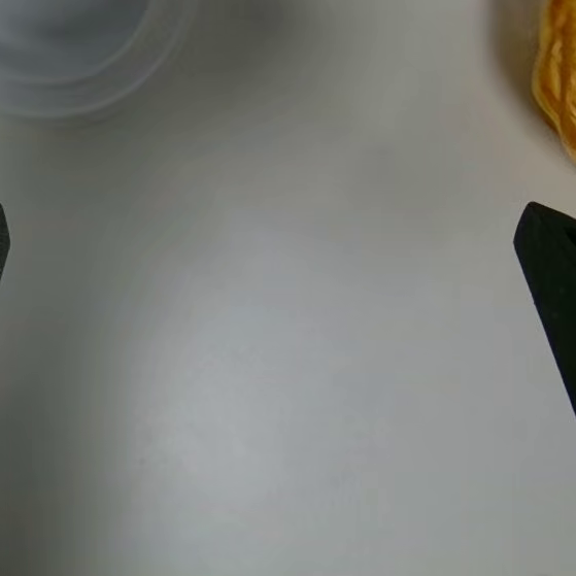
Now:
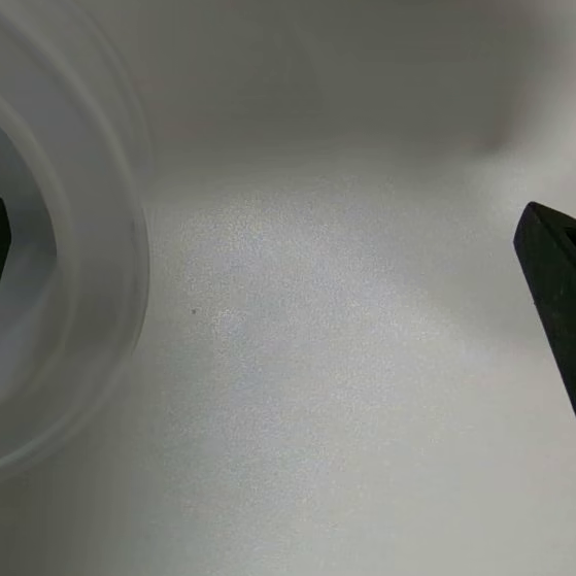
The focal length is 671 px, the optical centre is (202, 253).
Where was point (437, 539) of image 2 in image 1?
[374, 272]
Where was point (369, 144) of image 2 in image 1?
out of view
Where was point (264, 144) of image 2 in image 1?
out of view
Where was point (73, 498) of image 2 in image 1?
[126, 234]
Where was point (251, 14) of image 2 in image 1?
out of view
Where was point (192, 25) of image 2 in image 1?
out of view
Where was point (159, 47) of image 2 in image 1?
out of view
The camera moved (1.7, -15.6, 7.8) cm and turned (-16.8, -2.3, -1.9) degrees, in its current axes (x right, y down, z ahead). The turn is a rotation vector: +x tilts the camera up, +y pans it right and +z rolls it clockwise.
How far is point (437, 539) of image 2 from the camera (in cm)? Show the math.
In image 1: (374, 272)
Lens distortion: small
Corrected for the turn = (374, 272) rotated by (16.8, 2.3, 1.9) degrees = (412, 77)
Parallax in y = 77 - 539 = -462 px
Pixels from centre = 77 - 253 = -176 px
Depth = (focal length × move down - pixels from centre × move ahead) / parallax = (671 × (-15.6) - (-176) × 7.8) / (-462) = (-10467.6 - (-1372.8)) / (-462) = -9094.8 / (-462) = 19.7 cm
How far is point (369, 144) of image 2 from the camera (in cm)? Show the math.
In image 1: out of view, so can't triangulate
Estimated depth ≈ 14.3 cm
